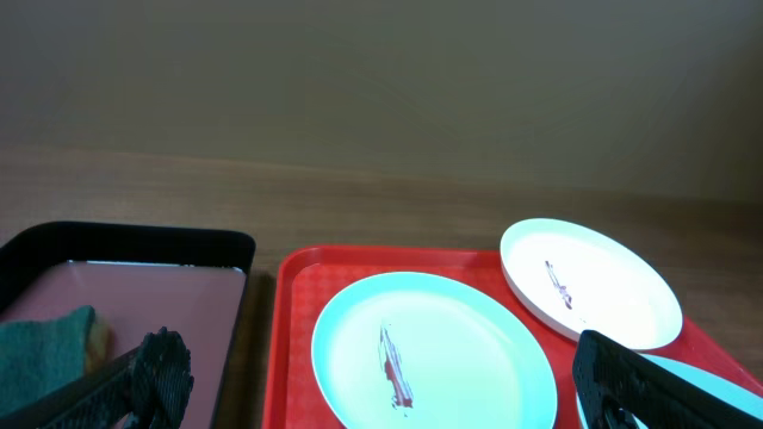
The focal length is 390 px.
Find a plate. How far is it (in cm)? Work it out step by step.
Location: (430, 361)
Edges: (311, 350), (541, 350)
Apparent size = 541 - 311 = 230 px
Real size ~ 18.5 cm
Distance from the camera = focal length * real size / apparent size = 390 * 18.5 / 230 = 31.4 cm
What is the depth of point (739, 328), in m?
0.420
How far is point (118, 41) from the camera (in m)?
0.487
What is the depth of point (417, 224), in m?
0.505
